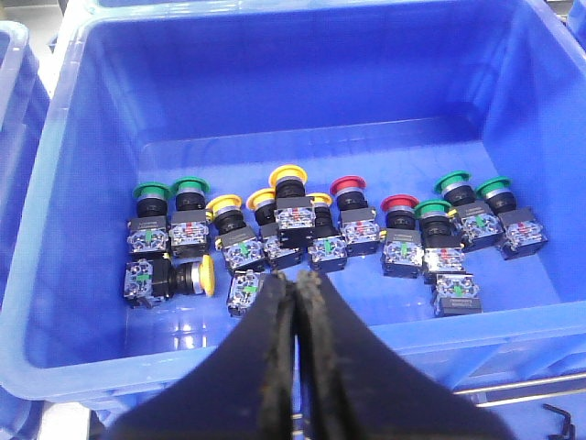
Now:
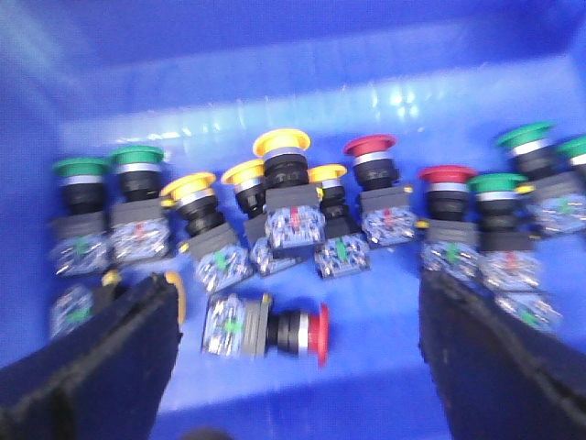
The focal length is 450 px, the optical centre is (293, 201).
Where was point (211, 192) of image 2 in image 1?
[238, 208]
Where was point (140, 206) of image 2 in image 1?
[190, 213]
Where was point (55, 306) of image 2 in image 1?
[127, 272]
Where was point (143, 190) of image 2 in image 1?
[193, 204]
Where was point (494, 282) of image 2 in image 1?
[434, 267]
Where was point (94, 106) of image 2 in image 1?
[162, 162]
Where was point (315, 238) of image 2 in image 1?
[308, 226]
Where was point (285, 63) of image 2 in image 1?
[291, 141]
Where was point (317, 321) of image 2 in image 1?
hidden
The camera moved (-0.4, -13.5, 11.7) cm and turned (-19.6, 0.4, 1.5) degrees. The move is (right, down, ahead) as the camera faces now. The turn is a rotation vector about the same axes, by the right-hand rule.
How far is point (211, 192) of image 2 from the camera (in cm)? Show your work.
In image 1: (238, 208)
Lens distortion: small
Without the rotation = (238, 208) rotated by (19.6, -0.4, -1.5) degrees = (230, 50)
Shift in y = 50 - 192 = -142 px
Pixels from centre = 50 - 201 = -151 px
Depth = (focal length * move down - pixels from centre * move ahead) / shift = (450 * (-13.5) - (-151) * 11.7) / (-142) = (-6075 - (-1766.7)) / (-142) = -4308.3 / (-142) = 30.3 cm
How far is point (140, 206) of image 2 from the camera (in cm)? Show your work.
In image 1: (190, 213)
Lens distortion: small
Without the rotation = (190, 213) rotated by (19.6, -0.4, -1.5) degrees = (180, 57)
Shift in y = 57 - 206 = -149 px
Pixels from centre = 57 - 201 = -144 px
Depth = (focal length * move down - pixels from centre * move ahead) / shift = (450 * (-13.5) - (-144) * 11.7) / (-149) = (-6075 - (-1684.8)) / (-149) = -4390.2 / (-149) = 29.5 cm
